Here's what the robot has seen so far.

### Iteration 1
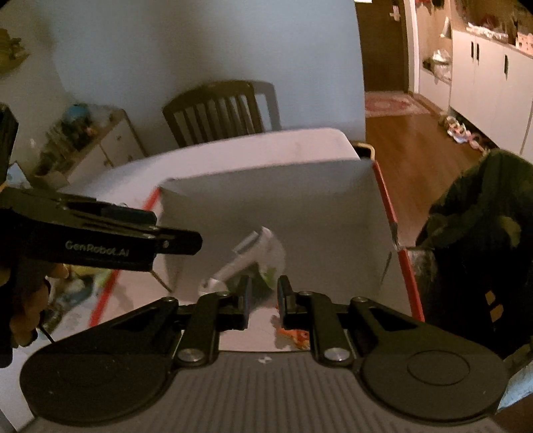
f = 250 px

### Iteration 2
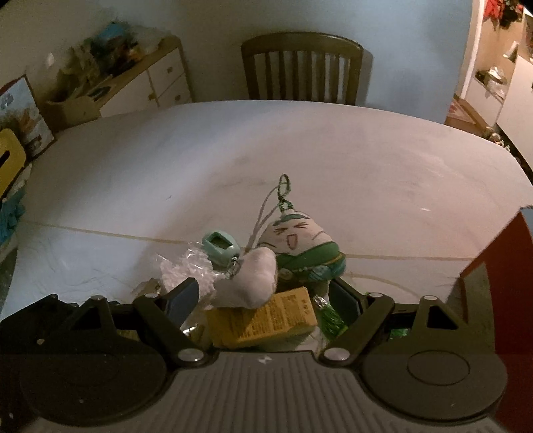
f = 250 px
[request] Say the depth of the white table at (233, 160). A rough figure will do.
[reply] about 0.3 m
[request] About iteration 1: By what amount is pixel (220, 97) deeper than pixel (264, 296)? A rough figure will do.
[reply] about 0.7 m
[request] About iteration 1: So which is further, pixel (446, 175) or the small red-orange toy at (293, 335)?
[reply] pixel (446, 175)
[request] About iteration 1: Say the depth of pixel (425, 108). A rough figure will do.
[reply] about 2.0 m
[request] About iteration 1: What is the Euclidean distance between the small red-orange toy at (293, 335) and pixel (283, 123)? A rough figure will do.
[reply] about 1.2 m
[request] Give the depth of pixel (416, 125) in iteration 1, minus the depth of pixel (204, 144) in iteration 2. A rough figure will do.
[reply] 1.5 m
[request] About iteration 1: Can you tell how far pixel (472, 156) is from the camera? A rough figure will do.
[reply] about 1.4 m
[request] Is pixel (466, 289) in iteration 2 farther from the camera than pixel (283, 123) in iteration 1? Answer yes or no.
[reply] no
